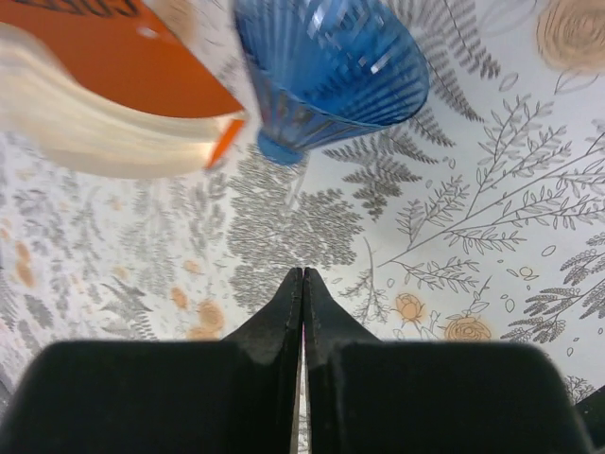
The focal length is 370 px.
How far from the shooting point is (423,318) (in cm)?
24.3

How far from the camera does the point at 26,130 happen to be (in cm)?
20.7

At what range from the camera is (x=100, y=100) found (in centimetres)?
19.6

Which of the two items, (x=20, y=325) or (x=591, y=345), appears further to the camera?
(x=20, y=325)

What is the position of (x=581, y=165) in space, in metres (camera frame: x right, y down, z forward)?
(0.132, -0.032, 0.175)

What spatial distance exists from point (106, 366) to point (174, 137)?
0.220 metres

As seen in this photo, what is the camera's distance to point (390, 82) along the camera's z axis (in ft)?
0.651

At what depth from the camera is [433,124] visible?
19.9 cm

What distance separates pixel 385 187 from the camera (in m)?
0.223

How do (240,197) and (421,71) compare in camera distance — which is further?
(240,197)

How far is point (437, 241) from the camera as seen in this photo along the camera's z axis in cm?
22.1

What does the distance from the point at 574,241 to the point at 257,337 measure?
183 mm

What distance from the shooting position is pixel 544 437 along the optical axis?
2.8cm

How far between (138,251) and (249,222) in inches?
5.72

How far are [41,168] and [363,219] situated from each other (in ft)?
1.164

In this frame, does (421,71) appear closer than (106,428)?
No

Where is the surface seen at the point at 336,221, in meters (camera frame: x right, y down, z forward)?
(0.020, -0.006, 0.248)
